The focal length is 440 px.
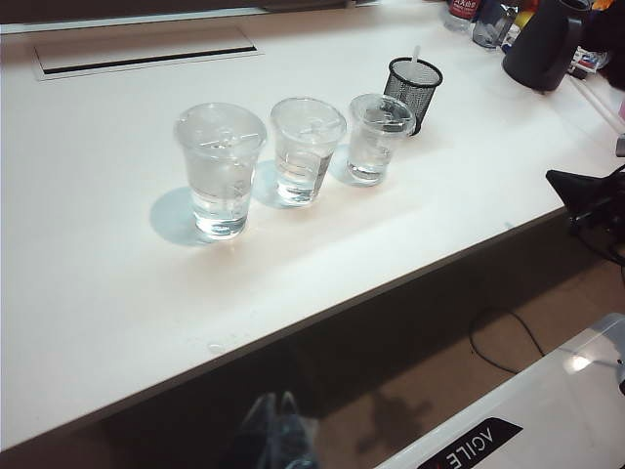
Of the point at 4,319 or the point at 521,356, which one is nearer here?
the point at 4,319

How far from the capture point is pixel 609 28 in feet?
3.45

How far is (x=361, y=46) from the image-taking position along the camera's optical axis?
0.99 m

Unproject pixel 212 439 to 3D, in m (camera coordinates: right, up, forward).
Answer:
(-0.249, -0.468, 1.024)

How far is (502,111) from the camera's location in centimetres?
91.8

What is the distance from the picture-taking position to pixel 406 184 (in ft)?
2.33

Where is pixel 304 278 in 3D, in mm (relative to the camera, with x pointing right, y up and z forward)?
(-21, -54, 551)

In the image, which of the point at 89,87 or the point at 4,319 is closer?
the point at 4,319

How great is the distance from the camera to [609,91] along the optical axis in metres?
1.08

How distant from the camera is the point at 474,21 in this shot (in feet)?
3.77

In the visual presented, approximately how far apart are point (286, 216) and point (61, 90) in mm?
420

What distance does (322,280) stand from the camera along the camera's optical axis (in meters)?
0.56

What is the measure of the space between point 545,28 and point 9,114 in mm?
994

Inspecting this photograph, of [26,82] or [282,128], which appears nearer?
[282,128]

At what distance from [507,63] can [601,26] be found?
25.8 cm

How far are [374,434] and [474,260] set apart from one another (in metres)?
0.73

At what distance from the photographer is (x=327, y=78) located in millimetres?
873

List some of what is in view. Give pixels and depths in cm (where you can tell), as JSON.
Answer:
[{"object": "straw", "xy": [415, 58]}, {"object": "large coffee cup", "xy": [220, 171], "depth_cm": 47.0}, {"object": "dark jug", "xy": [542, 44], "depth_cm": 94.4}]
